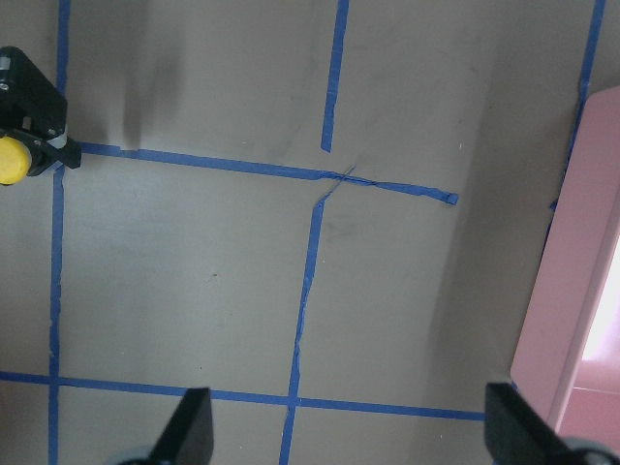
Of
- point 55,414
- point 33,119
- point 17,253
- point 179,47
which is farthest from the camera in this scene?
point 55,414

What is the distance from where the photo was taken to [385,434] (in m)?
0.49

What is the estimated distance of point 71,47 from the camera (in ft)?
1.29

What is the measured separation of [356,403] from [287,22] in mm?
382

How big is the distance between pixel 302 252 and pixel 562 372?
9.92 inches

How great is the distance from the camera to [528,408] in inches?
5.00

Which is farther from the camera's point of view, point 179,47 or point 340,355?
point 340,355

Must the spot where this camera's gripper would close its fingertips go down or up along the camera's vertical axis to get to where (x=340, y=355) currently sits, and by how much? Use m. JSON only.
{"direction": "down", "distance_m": 0.067}

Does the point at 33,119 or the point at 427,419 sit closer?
the point at 33,119

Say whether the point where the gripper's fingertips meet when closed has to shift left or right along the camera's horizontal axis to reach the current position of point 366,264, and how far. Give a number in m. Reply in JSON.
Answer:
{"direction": "right", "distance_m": 0.043}

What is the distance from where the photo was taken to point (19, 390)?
1.493ft

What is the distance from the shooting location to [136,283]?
1.440 feet

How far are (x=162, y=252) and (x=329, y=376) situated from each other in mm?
212

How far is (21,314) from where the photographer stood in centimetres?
43.9

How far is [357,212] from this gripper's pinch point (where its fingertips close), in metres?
0.29

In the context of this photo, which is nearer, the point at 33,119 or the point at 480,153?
the point at 33,119

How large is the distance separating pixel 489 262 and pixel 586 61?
0.21 m

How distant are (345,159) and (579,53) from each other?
0.786 feet

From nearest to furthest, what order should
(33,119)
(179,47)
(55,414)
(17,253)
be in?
(33,119)
(179,47)
(17,253)
(55,414)

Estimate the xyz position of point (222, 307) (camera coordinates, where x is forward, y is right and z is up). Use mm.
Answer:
(448, -88, -73)

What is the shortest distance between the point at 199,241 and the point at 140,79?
6.11 inches

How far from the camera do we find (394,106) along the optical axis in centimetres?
41.9

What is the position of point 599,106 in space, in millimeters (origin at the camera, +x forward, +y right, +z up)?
(405, 261, 116)

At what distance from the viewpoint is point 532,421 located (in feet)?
0.39

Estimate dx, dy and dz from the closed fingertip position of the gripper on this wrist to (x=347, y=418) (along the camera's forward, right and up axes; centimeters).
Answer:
(32.0, 2.6, -13.9)

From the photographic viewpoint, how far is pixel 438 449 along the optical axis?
49.4 cm

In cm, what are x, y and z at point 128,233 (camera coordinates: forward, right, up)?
(42.9, -17.4, 0.0)
